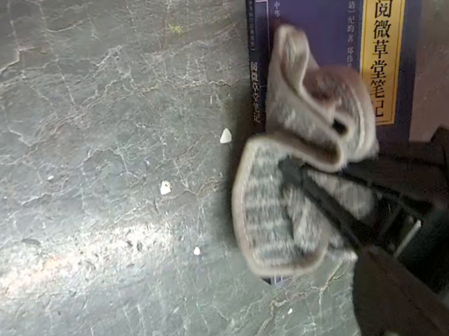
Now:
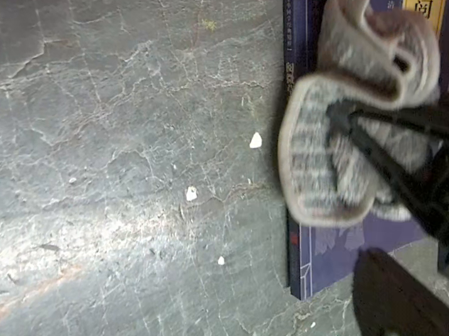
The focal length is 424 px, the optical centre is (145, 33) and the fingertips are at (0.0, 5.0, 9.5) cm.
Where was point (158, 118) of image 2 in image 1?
[130, 117]
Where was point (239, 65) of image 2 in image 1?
[206, 65]
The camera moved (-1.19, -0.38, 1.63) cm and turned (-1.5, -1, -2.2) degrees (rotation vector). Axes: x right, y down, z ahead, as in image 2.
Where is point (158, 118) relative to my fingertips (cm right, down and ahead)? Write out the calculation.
Match in image 1: (130, 117)
Lens distortion: small
Corrected for the turn = (130, 117) rotated by (1.5, 1, 2.2) degrees = (134, 105)
Disparity in x = 134 - 158 = -24 px
Pixels from centre = 134 - 145 = -11 px
Depth = (focal length · move right - pixels from centre · move ahead) / disparity = (424 · (-1.19) - (-11) · 1.63) / (-24) = (-504.56 - (-17.93)) / (-24) = -486.63 / (-24) = 20.3 cm
Right of the camera ≈ 0.6 cm
Down from the camera ≈ 3.8 cm
From the fingertips = (right, down, depth) - fingertips = (0.6, 3.8, 20.3) - (0.0, 5.0, 9.5) = (0.6, -1.2, 10.8) cm
Between the fingers? no
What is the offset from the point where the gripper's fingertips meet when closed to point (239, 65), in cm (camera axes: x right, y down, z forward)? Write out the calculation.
Match in image 1: (206, 65)
Lens distortion: small
Corrected for the turn = (206, 65) rotated by (1.5, 1, 2.2) degrees = (212, 56)
Disparity in x = 212 - 239 = -27 px
Pixels from centre = 212 - 145 = 67 px
Depth = (focal length · move right - pixels from centre · move ahead) / disparity = (424 · (-1.19) - 67 · 1.63) / (-27) = (-504.56 - 109.21) / (-27) = -613.77 / (-27) = 22.7 cm
Right of the camera = (x - centre x) · depth / focal length = (239 - 145) · 22.7 / 424 = 5.0 cm
Down from the camera = (y - centre y) · depth / focal length = (65 - 33) · 22.7 / 424 = 1.7 cm
From the fingertips = (right, down, depth) - fingertips = (5.0, 1.7, 22.7) - (0.0, 5.0, 9.5) = (5.0, -3.3, 13.2) cm
Between the fingers? no
